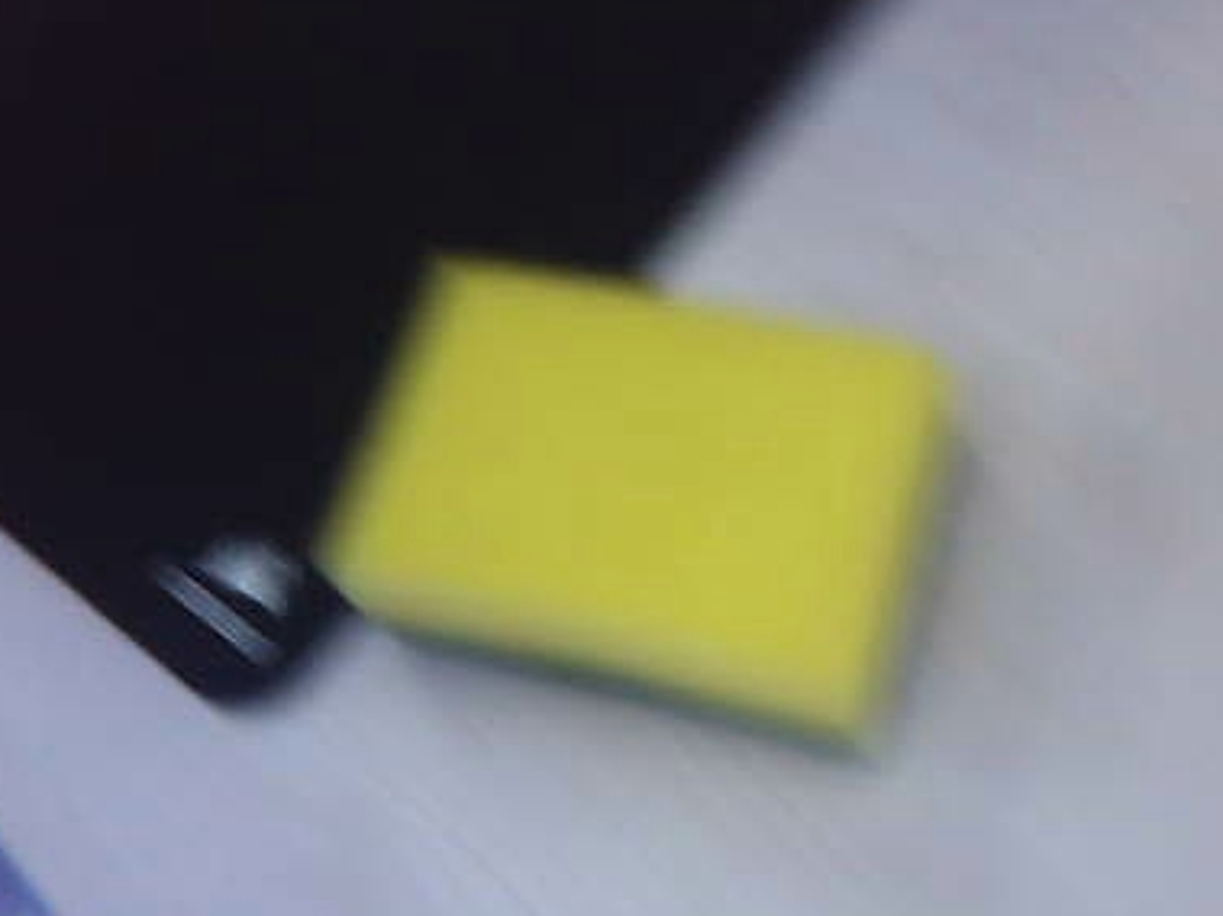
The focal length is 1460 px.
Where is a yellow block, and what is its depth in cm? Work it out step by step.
Position in the image: (653, 495)
Endpoints: (376, 413), (925, 558)
Size in the image = √((925 - 376)² + (558 - 413)²) = 568 px
Actual size ≈ 10.7 cm
Distance = focal length × actual size / size in the image = 1460 × 10.7 / 568 = 27.5 cm
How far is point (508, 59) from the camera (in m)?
0.35
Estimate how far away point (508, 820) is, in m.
0.27
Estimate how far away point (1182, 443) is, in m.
0.28
